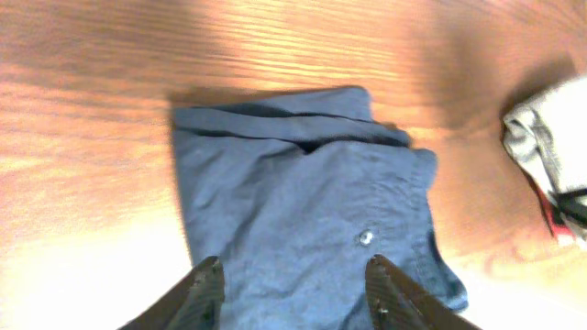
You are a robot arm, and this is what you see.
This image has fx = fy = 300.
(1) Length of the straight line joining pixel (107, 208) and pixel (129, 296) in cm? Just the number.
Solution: 6.8
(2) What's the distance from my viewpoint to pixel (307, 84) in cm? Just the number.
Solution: 30.2
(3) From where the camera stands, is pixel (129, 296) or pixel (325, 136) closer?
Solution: pixel (129, 296)
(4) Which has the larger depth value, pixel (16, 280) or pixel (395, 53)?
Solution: pixel (395, 53)
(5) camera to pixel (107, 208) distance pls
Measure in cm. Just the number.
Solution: 21.7
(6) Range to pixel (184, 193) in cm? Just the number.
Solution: 22.6
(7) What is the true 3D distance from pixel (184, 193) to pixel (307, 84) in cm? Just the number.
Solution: 16.0
